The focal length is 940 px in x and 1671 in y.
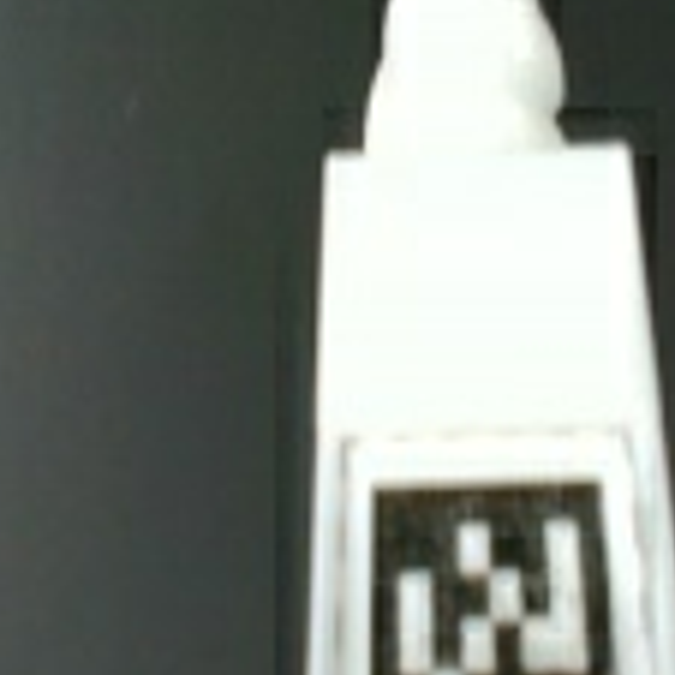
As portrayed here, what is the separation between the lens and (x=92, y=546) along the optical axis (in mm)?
171

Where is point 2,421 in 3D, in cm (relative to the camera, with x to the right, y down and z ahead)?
(-6.1, 0.9, 17.9)

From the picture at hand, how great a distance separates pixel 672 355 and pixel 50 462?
0.111 meters

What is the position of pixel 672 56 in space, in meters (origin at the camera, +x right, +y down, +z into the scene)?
(0.063, -0.030, 0.174)

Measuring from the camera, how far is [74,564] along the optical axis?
0.560 feet

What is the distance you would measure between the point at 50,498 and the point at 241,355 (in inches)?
1.43

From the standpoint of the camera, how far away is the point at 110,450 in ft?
0.572

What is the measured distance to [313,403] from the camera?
0.558ft

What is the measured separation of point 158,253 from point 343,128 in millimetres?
37

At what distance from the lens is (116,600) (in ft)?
0.551

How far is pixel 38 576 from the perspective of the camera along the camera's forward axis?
0.171 meters

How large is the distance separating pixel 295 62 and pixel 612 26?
62 millimetres

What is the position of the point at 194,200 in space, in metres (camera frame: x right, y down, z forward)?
(-0.027, -0.015, 0.183)

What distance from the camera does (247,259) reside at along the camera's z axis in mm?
178

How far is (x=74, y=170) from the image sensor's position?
18.9 cm

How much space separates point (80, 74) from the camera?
0.193m
